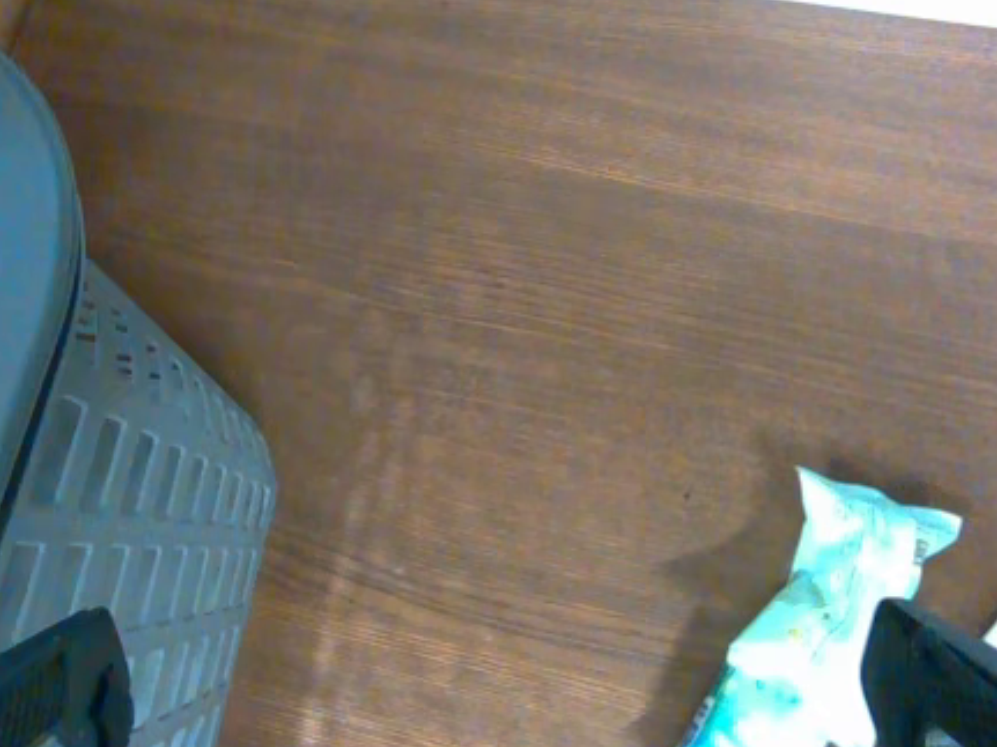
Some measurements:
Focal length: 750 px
(1) In the left-right direction, how far is the grey slatted basket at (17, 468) from the fingers? Measure in centimeters. Leave out the unit. Count right as positive.
Solution: -9.9
(2) What advance is still needed to bring the fingertips level with the grey slatted basket? Measure in centimeters. Leave out the unit.
Solution: 5.9
